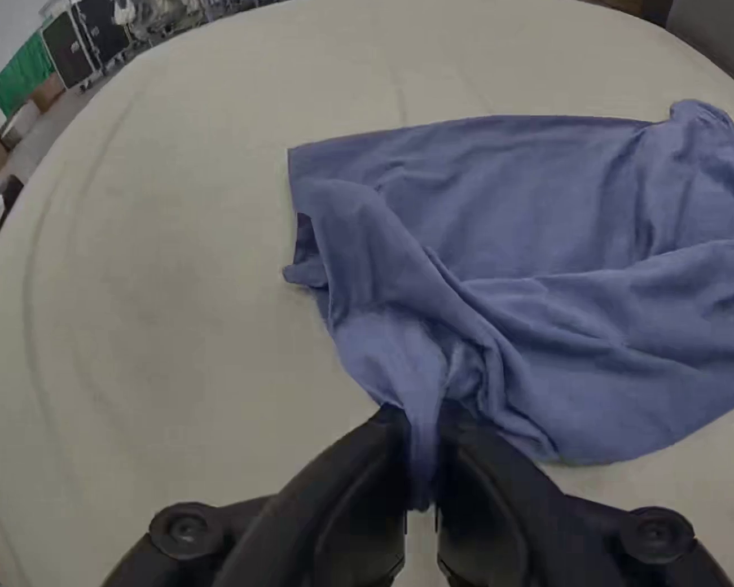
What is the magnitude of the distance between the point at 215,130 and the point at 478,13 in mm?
571

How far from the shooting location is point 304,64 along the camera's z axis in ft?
1.25

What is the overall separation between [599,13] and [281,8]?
0.94 m

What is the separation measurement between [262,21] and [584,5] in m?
0.97

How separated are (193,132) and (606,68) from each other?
2.020 ft

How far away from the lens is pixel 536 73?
1.026ft

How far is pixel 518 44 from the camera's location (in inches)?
14.29

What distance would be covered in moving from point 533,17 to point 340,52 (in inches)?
17.97

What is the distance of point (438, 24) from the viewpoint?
42.3 cm

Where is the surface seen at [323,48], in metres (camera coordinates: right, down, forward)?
(-0.084, -0.376, 0.404)

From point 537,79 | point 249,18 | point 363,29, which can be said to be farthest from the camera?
point 249,18

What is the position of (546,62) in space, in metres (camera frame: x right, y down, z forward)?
(0.248, -0.333, 0.328)

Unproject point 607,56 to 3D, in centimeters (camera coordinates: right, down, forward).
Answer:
(40.9, -41.9, 34.5)

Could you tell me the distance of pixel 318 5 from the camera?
597mm

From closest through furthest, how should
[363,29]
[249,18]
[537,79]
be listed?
[537,79] → [363,29] → [249,18]

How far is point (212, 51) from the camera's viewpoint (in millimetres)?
515

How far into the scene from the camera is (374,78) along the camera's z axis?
0.33 meters

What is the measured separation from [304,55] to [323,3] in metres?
0.44

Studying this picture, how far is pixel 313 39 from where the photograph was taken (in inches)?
17.24

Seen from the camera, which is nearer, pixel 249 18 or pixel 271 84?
pixel 271 84

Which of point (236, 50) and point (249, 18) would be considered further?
point (249, 18)

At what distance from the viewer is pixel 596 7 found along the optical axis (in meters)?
0.57

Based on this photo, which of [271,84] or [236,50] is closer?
[271,84]
